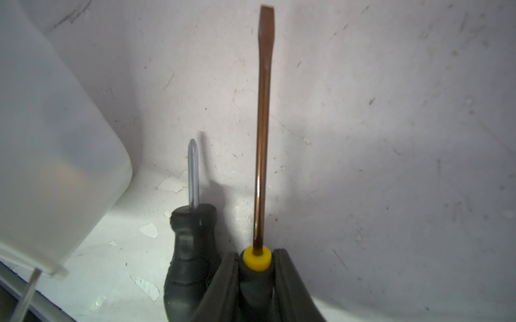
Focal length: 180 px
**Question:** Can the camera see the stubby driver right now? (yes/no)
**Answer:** yes

